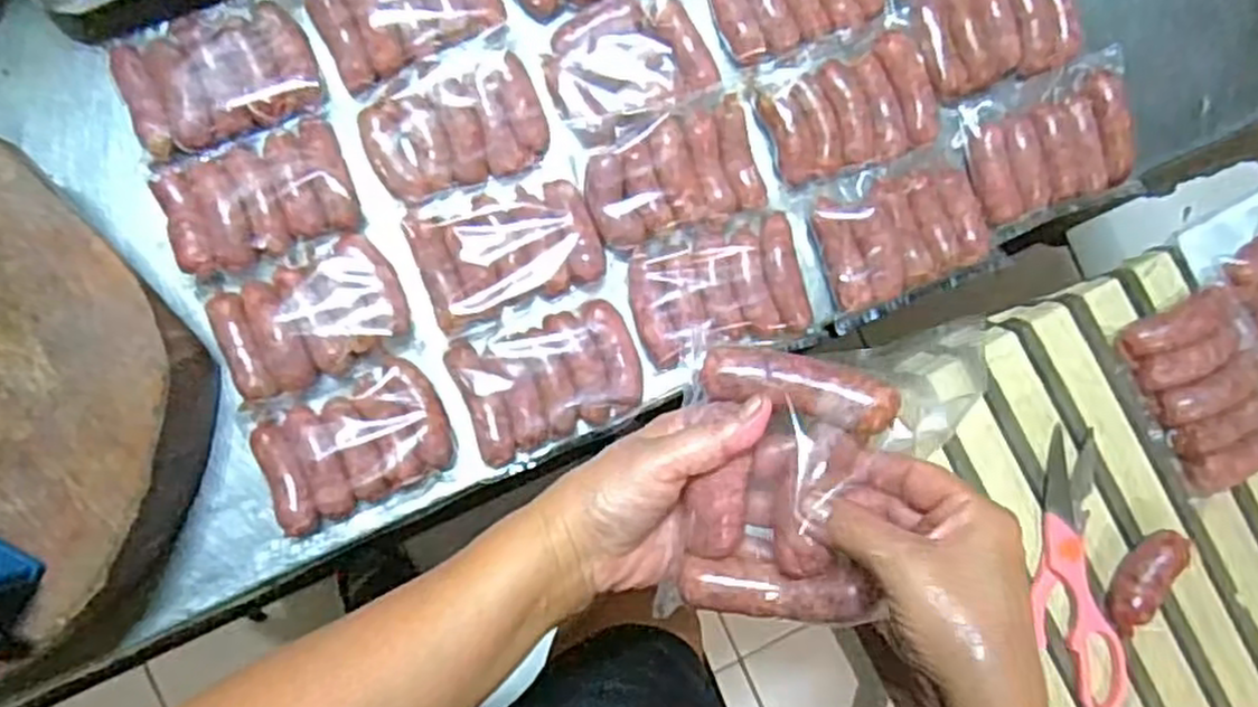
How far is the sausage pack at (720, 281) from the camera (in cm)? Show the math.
Edges: (630, 310), (800, 269)
Physical span: about 13.2 cm
Span in the image = sqrt((800 - 630)^2 + (310 - 269)^2) = 175 px
Focal length: about 820 px
Depth = focal length * physical span / span in the image = 820 * 13.2 / 175 = 61.9 cm
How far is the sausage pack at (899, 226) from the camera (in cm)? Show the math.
Edges: (822, 262), (980, 201)
Physical span: about 13.0 cm
Span in the image = sqrt((980 - 822)^2 + (262 - 201)^2) = 169 px
Depth = focal length * physical span / span in the image = 820 * 13.0 / 169 = 63.1 cm
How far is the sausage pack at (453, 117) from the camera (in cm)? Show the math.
Edges: (370, 163), (539, 100)
Physical span: about 13.2 cm
Span in the image = sqrt((539 - 370)^2 + (163 - 100)^2) = 180 px
Depth = focal length * physical span / span in the image = 820 * 13.2 / 180 = 60.1 cm
